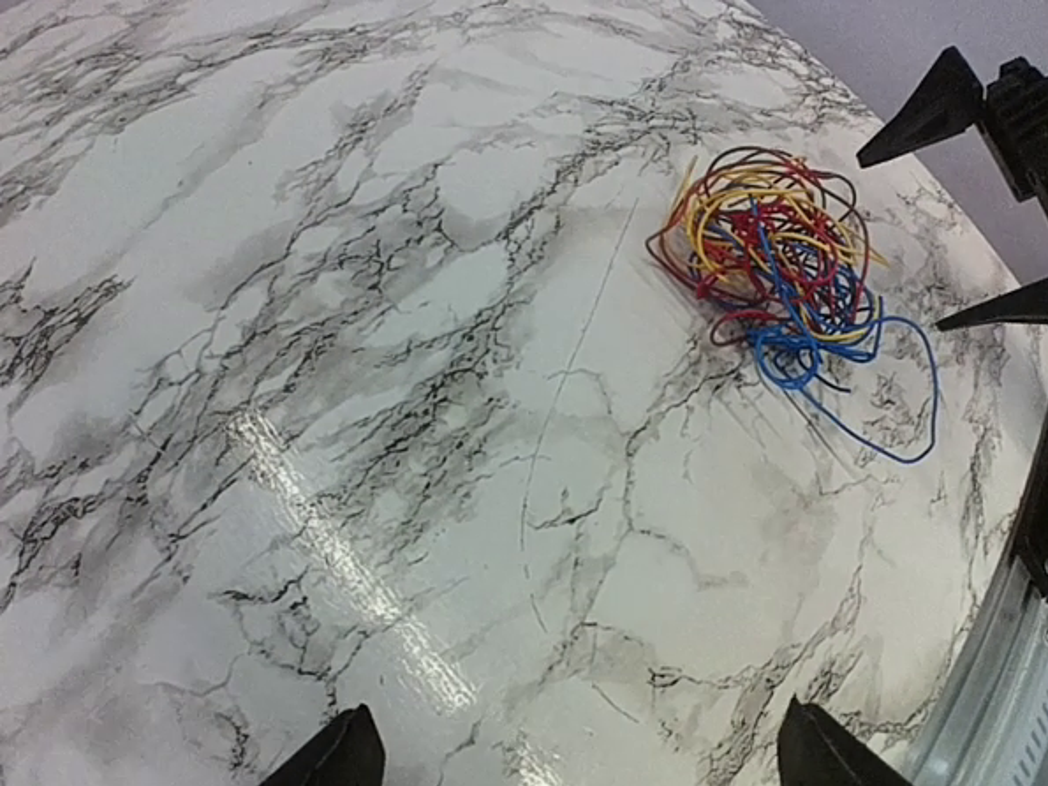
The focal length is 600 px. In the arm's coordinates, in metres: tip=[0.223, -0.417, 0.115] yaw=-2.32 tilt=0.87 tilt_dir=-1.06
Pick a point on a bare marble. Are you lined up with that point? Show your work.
Bare marble: at (370, 423)
Spot straight below the gripper: (478, 705)
Gap right in the image ≈ -0.043 m
Gap up in the image ≈ 0.096 m
Image right, in the arm's axes = (cos(yaw), sin(yaw)) = (cos(-2.32), sin(-2.32)) = (-0.681, -0.732)
Image up, in the arm's axes = (-sin(yaw), cos(yaw)) = (0.732, -0.681)
Move = gap right * image right + gap up * image up = -0.043 * (-0.681, -0.732) + 0.096 * (0.732, -0.681) = (0.100, -0.034) m
Goal = tip + move = (0.223, -0.417) + (0.100, -0.034) = (0.323, -0.451) m
Length of the move = sqrt(0.100^2 + (-0.034)^2) = 0.106 m
Lined up (within 0.02 m)? 0.106 >= 0.02, so no
